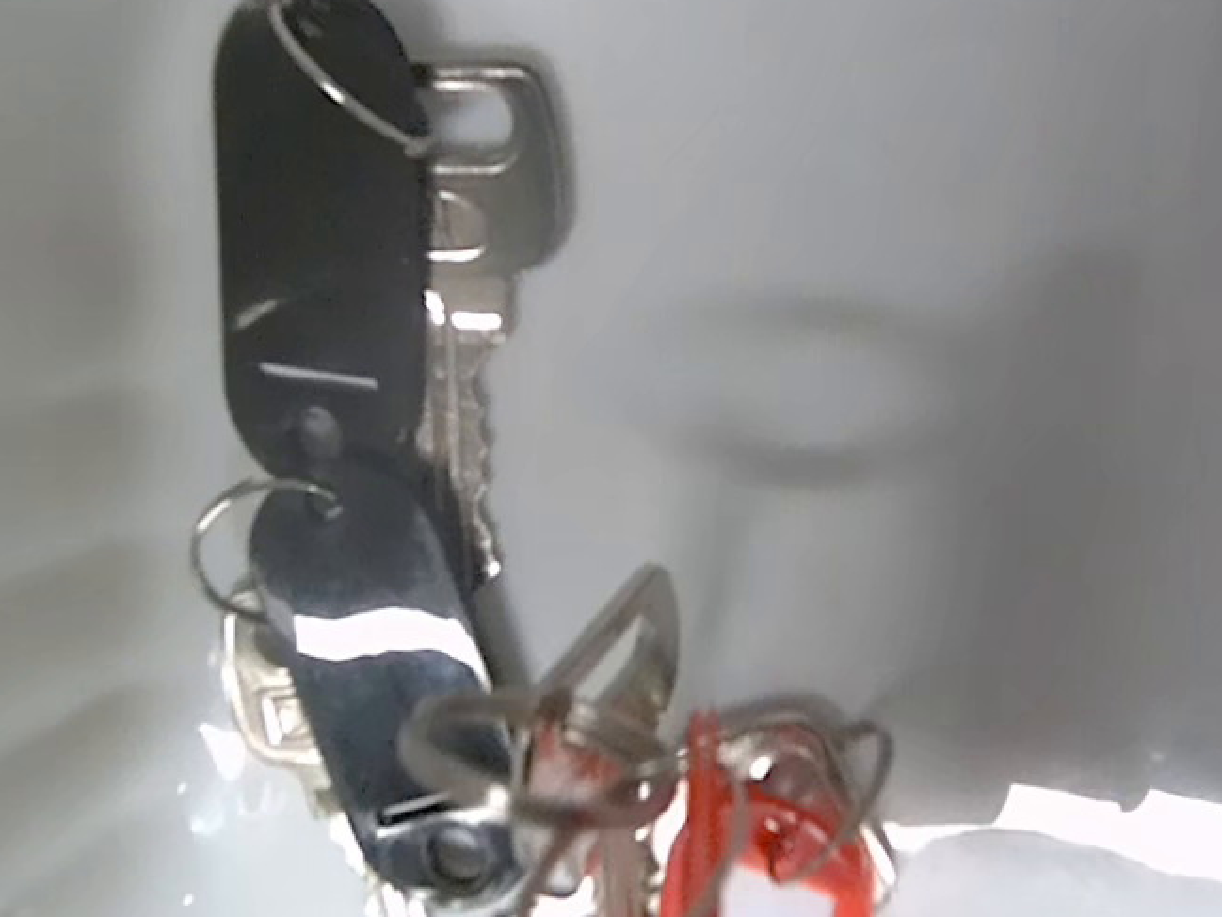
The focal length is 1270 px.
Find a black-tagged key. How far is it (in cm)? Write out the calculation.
Pixel: (317, 119)
Edges: (219, 225), (430, 225)
Span in the image = 430 - 219 = 211 px
Actual span ≈ 2.1 cm
Distance from the camera = focal length × actual span / span in the image = 1270 × 2.1 / 211 = 12.6 cm
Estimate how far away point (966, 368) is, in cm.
11.8
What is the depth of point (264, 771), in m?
0.145
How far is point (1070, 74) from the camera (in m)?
0.110
